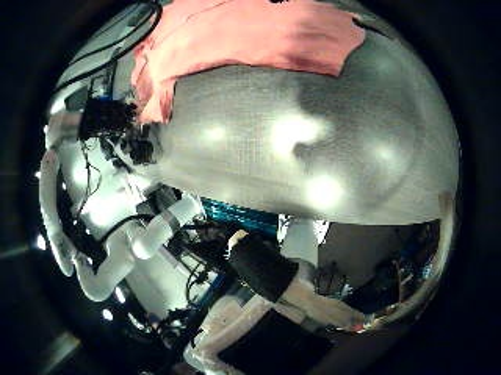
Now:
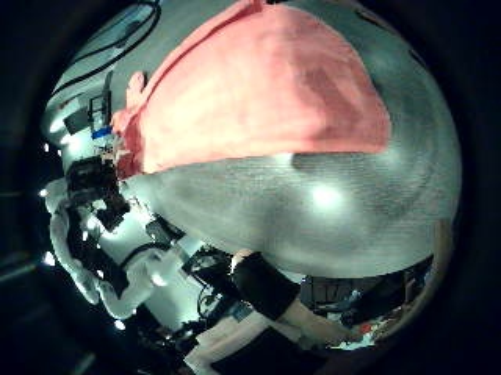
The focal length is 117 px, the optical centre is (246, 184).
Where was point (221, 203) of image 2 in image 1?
[237, 114]
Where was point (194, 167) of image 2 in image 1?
[212, 79]
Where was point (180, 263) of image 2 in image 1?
[169, 231]
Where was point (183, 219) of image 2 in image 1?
[180, 167]
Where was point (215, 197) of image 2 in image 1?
[231, 107]
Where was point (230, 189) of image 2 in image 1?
[254, 90]
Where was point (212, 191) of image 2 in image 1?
[228, 100]
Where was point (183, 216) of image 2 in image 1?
[180, 161]
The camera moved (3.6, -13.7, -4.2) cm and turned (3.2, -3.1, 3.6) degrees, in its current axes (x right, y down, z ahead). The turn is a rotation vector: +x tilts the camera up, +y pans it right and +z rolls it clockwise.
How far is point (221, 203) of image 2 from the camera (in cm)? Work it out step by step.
In image 1: (237, 114)
Lens distortion: too large to triangulate
Depth by eye: about 21.7 cm
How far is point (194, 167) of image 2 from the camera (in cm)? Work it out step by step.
In image 1: (212, 79)
Lens distortion: too large to triangulate
Depth by eye: about 20.8 cm
